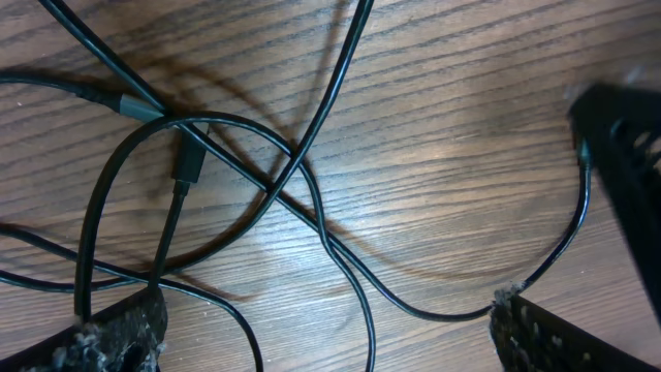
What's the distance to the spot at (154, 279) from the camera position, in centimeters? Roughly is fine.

Approx. 19 cm.

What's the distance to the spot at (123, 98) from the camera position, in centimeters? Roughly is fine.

Approx. 14 cm.

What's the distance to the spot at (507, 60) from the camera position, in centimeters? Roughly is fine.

Approx. 16 cm.

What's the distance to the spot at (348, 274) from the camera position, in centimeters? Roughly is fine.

Approx. 21 cm.

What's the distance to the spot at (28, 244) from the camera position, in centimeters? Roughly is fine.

Approx. 17 cm.

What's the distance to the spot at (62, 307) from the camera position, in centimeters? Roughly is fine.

Approx. 20 cm.

